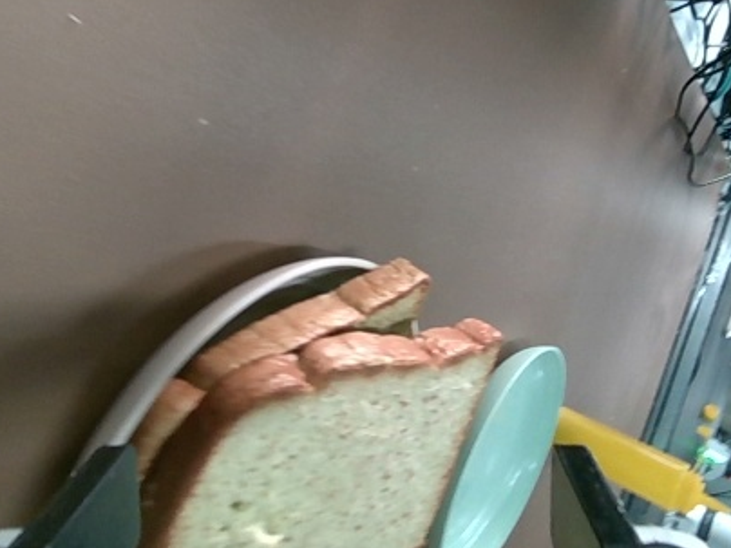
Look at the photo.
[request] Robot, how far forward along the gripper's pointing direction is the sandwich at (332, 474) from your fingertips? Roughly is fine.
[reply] I'd say 0.07 meters.
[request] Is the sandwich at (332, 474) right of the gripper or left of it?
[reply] The answer is left.
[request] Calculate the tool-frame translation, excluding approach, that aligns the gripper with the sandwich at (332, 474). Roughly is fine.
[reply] The gripper should go 0.01 meters left and 0.04 meters down.
